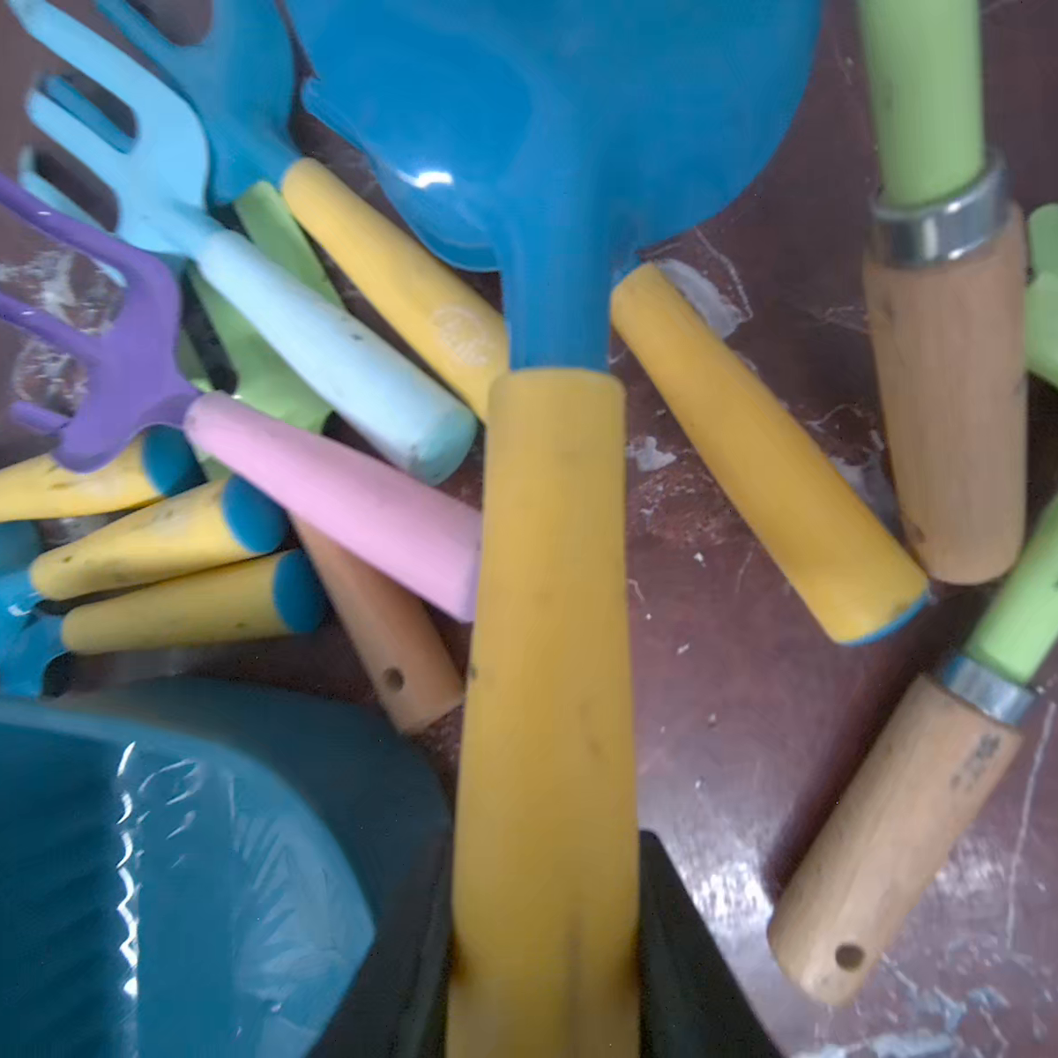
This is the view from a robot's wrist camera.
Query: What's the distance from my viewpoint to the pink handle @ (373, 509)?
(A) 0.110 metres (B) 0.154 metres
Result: (B)
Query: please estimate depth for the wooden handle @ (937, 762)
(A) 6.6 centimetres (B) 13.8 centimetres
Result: (B)
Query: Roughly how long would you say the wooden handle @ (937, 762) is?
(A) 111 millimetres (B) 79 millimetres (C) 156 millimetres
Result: (B)
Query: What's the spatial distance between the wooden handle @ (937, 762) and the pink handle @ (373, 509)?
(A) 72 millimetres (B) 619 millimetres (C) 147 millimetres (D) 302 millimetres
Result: (C)
